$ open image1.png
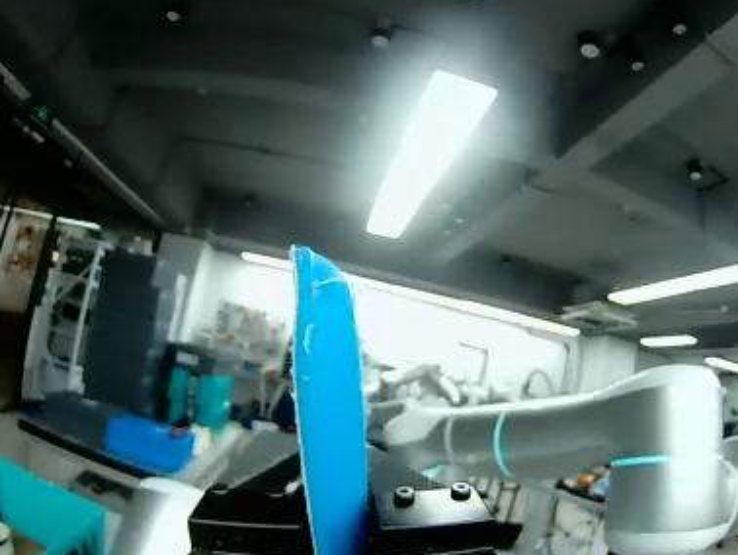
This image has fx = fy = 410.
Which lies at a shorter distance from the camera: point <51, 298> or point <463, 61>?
Point <463, 61>.
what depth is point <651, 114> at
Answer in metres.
1.46 metres.
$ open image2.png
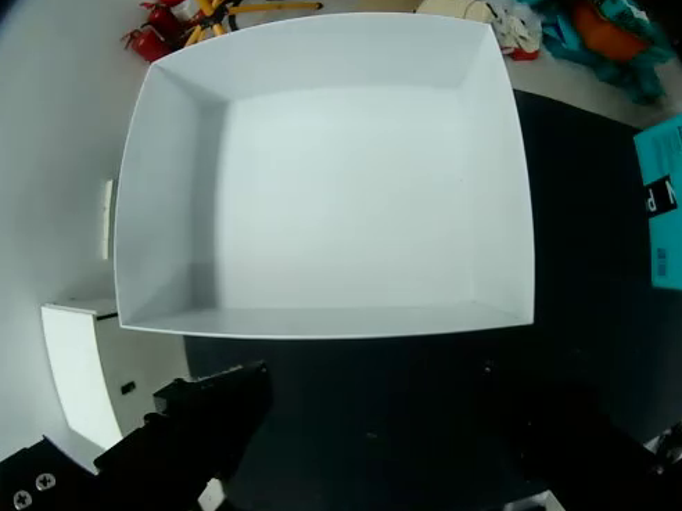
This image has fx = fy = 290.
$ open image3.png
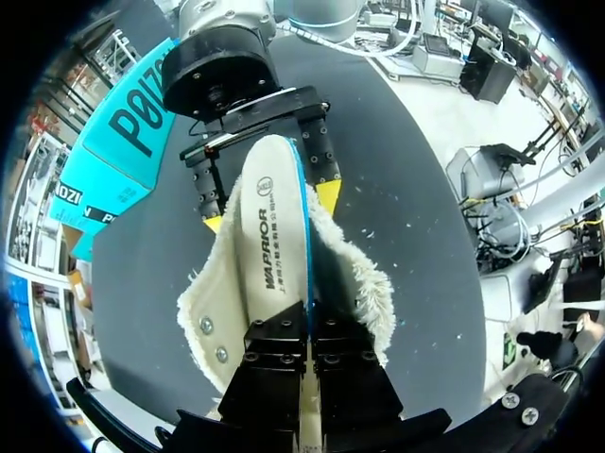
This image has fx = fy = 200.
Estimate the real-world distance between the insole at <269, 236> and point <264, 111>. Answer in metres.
0.09 metres.
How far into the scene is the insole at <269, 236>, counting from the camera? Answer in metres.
0.12 metres.
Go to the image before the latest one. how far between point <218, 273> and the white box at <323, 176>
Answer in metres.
0.18 metres.
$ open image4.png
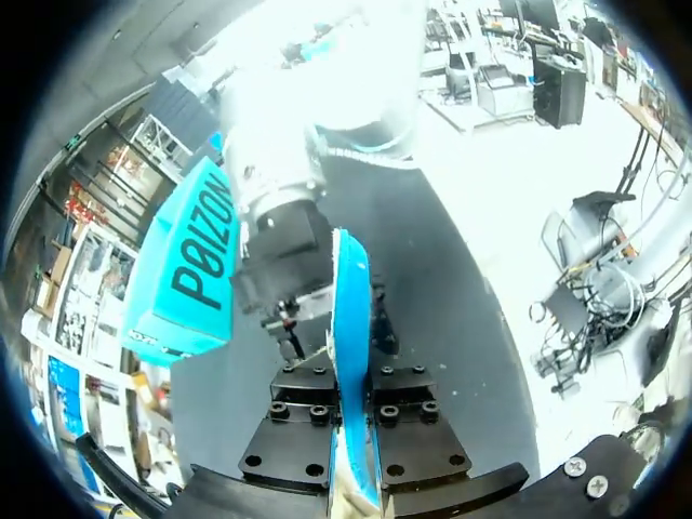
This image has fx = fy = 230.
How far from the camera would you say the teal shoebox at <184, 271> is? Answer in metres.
0.29 metres.
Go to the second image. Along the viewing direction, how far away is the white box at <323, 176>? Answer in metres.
0.35 metres.
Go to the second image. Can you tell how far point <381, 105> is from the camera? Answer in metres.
0.34 metres.
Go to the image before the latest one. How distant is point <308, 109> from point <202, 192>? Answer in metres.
0.11 metres.
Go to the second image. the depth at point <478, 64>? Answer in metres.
0.24 metres.
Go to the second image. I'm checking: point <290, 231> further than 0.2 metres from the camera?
Yes.
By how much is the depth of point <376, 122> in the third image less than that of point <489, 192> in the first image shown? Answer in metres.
2.82 metres.
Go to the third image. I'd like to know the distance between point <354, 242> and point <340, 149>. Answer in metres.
0.10 metres.
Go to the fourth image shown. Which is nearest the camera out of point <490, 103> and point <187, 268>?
Point <187, 268>.
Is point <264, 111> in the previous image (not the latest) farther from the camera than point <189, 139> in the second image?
No.
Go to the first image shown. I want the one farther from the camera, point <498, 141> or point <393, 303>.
Point <393, 303>.
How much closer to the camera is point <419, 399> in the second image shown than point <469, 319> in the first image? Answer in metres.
4.40 metres.
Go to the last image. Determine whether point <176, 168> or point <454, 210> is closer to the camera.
Point <454, 210>.
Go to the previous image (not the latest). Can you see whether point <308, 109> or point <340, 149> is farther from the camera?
Point <340, 149>.
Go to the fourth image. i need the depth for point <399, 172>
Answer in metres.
0.34 metres.
